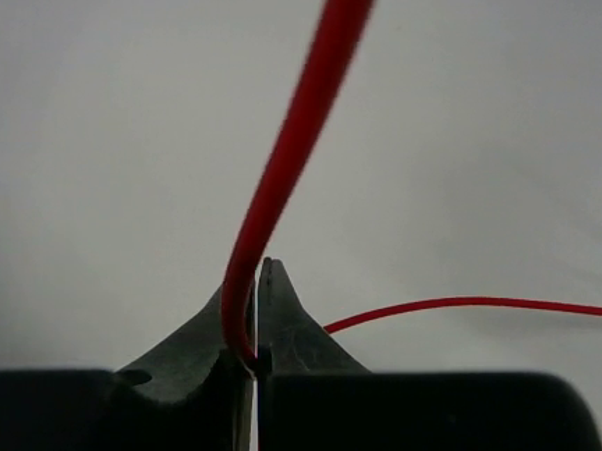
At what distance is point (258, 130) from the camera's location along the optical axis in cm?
31.6

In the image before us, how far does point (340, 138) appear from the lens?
0.29 m

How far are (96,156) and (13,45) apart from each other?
0.19 meters

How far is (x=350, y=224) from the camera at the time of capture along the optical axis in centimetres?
27.4

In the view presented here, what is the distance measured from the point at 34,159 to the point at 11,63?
11.7 cm

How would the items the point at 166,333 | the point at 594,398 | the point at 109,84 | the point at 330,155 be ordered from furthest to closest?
1. the point at 109,84
2. the point at 166,333
3. the point at 330,155
4. the point at 594,398

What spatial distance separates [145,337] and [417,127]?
20.0 centimetres

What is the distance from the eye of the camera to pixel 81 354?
358 millimetres

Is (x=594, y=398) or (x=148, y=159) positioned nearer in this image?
(x=594, y=398)

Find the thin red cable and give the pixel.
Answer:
[312, 100]

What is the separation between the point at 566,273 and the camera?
0.724 ft

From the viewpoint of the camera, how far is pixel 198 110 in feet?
1.13

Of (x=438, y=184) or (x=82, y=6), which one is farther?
(x=82, y=6)

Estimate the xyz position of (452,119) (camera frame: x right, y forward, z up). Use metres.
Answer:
(0.070, 0.257, 0.050)

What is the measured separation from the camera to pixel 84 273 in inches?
14.66

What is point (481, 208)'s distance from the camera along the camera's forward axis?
0.796 ft

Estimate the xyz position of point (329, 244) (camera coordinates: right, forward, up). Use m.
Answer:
(0.014, 0.278, -0.009)

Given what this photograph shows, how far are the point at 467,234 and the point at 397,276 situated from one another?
0.120 ft
